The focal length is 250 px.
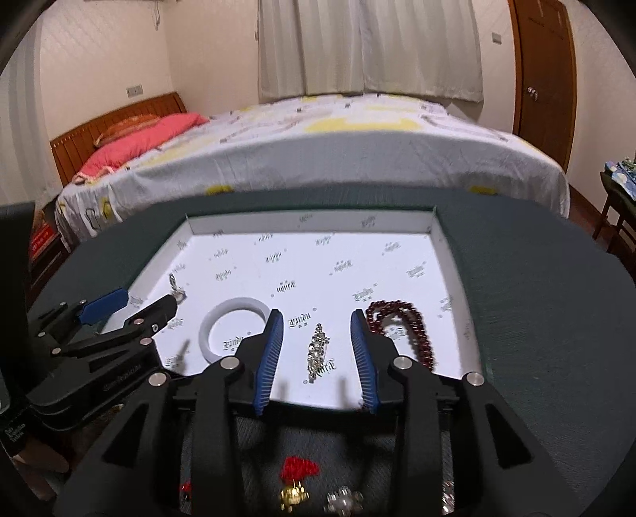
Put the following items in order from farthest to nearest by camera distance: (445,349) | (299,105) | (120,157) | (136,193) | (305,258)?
(299,105) → (120,157) → (136,193) → (305,258) → (445,349)

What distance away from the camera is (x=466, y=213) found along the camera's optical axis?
12.52 inches

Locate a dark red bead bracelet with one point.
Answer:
(402,330)

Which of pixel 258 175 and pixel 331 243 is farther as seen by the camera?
pixel 258 175

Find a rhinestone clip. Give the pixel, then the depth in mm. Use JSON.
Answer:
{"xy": [318, 352], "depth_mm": 171}

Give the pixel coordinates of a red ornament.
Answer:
[300,467]

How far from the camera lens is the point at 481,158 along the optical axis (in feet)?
1.207

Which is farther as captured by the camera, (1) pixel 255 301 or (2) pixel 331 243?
(2) pixel 331 243

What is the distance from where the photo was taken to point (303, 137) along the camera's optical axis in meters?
0.444

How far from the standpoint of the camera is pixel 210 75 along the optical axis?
148.8cm

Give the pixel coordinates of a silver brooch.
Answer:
(344, 501)

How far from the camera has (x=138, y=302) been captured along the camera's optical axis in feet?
0.732

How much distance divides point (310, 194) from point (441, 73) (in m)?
1.617

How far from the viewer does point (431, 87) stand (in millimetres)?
1249

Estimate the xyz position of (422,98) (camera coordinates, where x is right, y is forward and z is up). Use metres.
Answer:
(0.739, 1.332, 1.107)

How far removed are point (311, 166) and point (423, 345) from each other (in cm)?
39.5

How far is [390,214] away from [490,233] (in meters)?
0.152

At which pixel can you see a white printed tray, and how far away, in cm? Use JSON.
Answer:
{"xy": [310, 218], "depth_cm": 28.2}

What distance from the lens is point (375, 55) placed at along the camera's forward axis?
121.2cm

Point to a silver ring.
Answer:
(177, 288)

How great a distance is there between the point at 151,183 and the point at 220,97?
1.586m

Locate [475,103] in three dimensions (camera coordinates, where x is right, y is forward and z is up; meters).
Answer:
(1.186, 1.275, 1.141)

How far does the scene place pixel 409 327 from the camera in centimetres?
17.6
